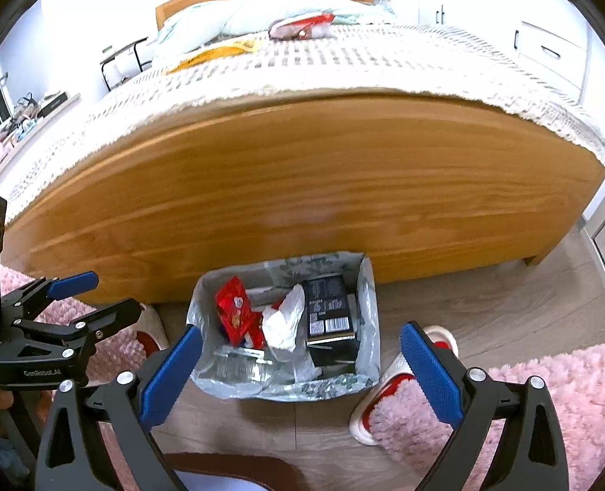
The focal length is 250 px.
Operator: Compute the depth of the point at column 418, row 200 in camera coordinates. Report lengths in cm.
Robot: 27.4 centimetres
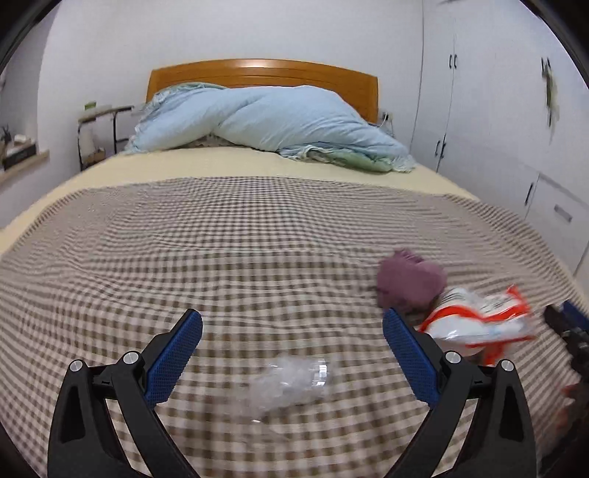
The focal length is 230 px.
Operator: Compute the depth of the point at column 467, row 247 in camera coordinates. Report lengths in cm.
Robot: 34.4 centimetres
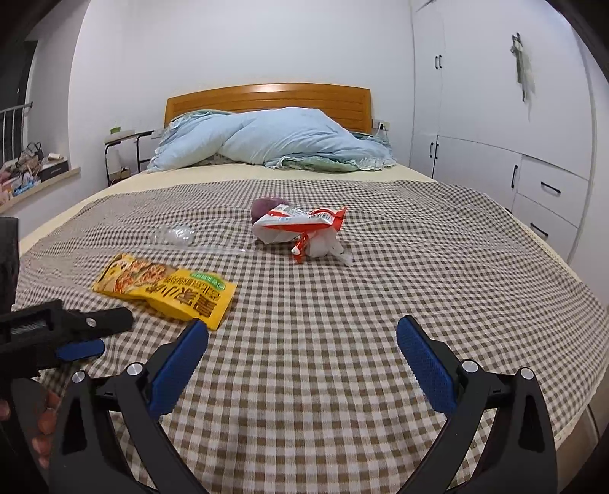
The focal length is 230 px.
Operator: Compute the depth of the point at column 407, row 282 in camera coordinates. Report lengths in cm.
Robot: 27.6 centimetres
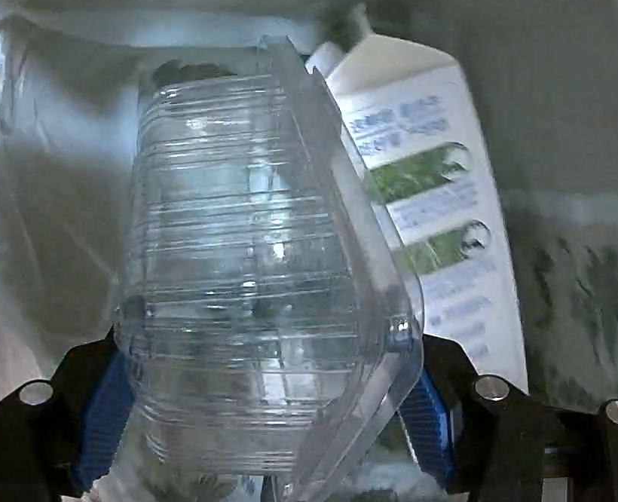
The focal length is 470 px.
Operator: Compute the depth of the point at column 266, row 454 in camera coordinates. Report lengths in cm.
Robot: 12.0 centimetres
